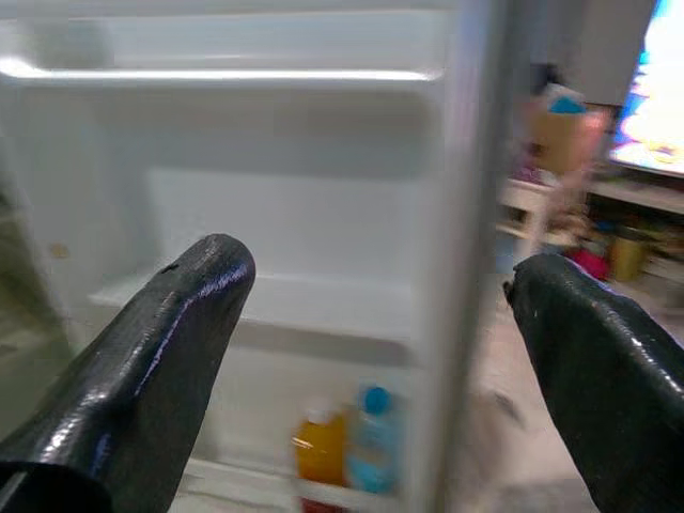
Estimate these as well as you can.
The spot at pixel (426, 419) — depth in centimeters? Answer: 37.7
The spot at pixel (590, 290) — depth in centimeters? Answer: 8.0
The spot at pixel (110, 332) — depth in centimeters? Answer: 6.7
